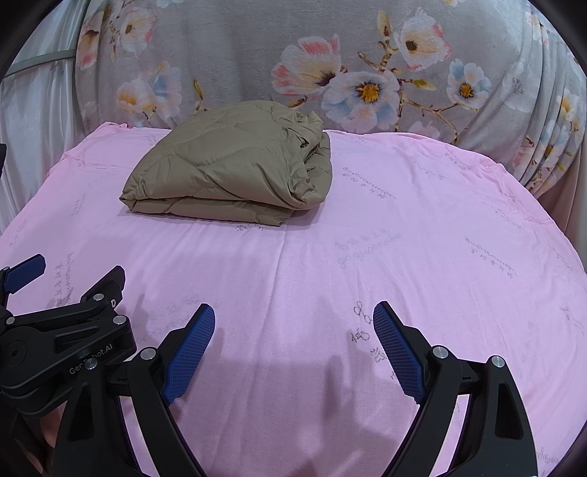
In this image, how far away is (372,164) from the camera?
1.352 feet

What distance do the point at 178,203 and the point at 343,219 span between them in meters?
0.20

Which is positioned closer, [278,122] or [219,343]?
[219,343]

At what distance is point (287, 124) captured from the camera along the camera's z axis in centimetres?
30.0

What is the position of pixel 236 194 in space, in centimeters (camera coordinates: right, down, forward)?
(-6.1, -5.3, 22.7)

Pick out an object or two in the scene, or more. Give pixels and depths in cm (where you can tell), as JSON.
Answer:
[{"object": "grey floral cloth", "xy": [257, 48]}, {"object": "folded tan quilted jacket", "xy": [235, 165], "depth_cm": 21.9}, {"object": "pink bed sheet", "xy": [404, 257], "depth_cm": 21.8}]

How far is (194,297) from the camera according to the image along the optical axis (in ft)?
0.55

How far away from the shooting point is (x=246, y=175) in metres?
0.22

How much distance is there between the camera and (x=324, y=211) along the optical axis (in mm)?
280

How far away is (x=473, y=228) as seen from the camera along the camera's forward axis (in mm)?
272

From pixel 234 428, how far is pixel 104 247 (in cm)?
24.7

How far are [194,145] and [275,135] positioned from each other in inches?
4.10

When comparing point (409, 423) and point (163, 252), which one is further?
point (163, 252)

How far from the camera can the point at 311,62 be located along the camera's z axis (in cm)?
42.9

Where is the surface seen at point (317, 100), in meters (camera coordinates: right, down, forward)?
(0.060, -0.390, 0.519)

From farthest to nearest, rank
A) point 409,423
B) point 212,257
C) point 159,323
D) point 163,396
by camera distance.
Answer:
point 212,257 → point 159,323 → point 409,423 → point 163,396

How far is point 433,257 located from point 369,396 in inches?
6.68

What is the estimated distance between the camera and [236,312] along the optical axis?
16.1 cm
